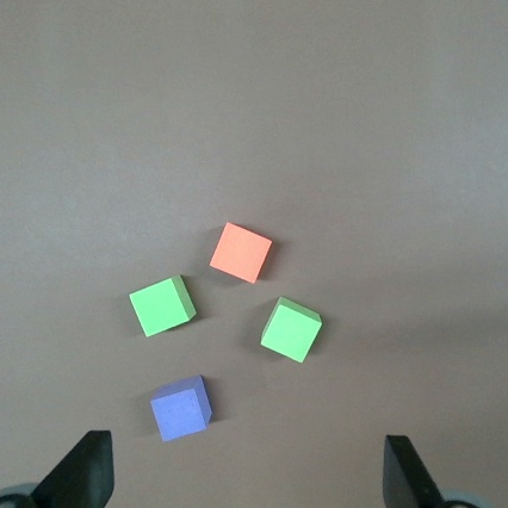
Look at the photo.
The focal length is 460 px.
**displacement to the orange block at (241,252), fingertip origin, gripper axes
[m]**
Looks like 0.037 meters left, 0.065 meters up and 0.430 meters forward.

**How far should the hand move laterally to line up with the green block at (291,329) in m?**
0.027 meters right, approximately.

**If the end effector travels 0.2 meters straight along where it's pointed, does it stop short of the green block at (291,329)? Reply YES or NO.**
YES

